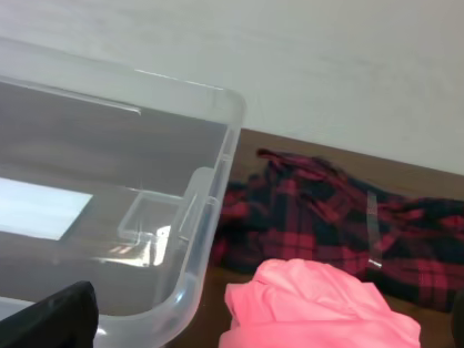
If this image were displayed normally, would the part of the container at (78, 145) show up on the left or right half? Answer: Left.
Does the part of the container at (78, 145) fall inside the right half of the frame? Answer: No.
